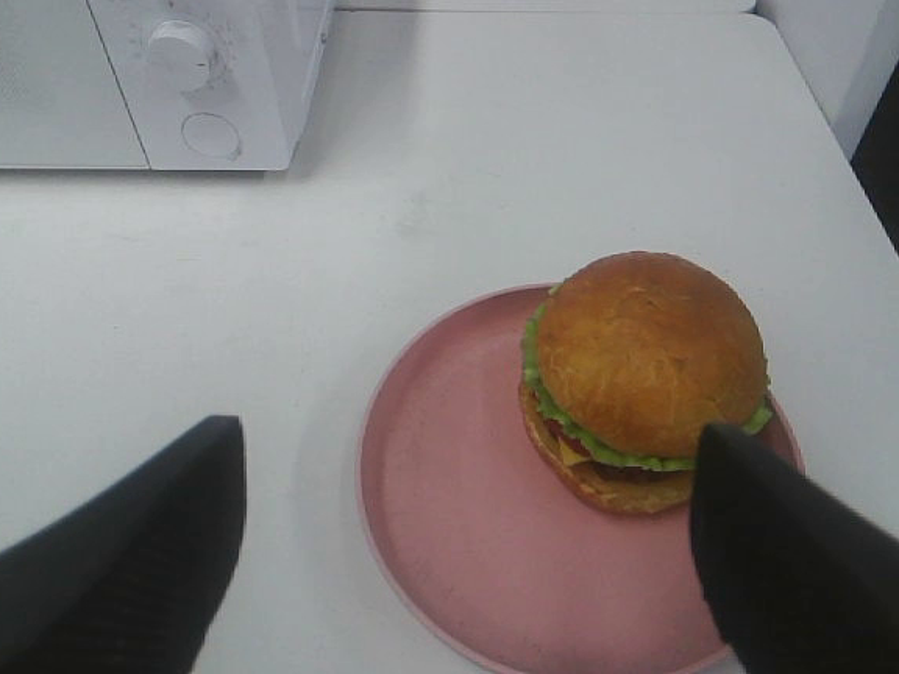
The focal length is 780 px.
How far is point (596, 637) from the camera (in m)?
0.328
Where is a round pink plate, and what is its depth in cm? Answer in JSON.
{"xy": [533, 581], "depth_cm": 34.5}
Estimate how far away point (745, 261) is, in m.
0.482
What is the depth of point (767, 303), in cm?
45.9
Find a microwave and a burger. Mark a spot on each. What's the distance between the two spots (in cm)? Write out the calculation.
Microwave: pixel (141, 46), depth ≈ 45.5 cm
Burger: pixel (640, 350), depth ≈ 32.1 cm
Difference across the image ≈ 30.8 cm
Depth difference = 45.5 - 32.1 = 13.4 cm
Distance = √(difference across the image² + depth difference²) = √(30.8² + 13.4²) = 33.6 cm
